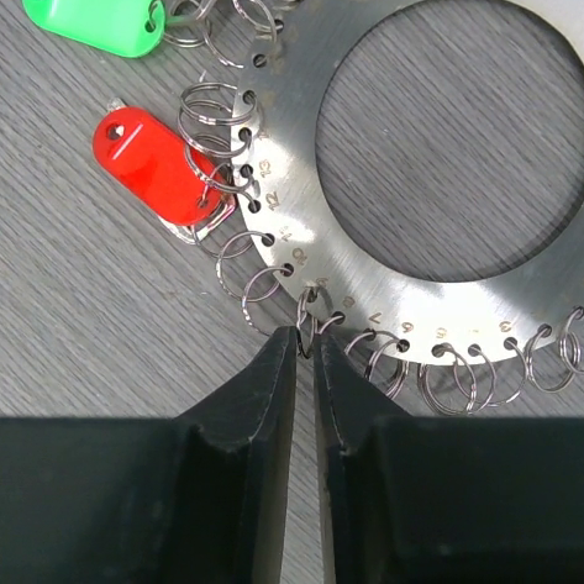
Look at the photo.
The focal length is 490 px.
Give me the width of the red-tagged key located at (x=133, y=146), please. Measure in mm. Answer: 22 mm
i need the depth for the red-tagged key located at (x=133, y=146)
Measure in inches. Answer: 5.8 in
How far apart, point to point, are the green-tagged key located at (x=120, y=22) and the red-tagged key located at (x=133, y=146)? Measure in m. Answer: 0.037 m
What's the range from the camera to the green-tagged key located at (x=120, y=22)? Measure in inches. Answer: 5.7 in
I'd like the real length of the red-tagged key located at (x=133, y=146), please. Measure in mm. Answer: 45 mm
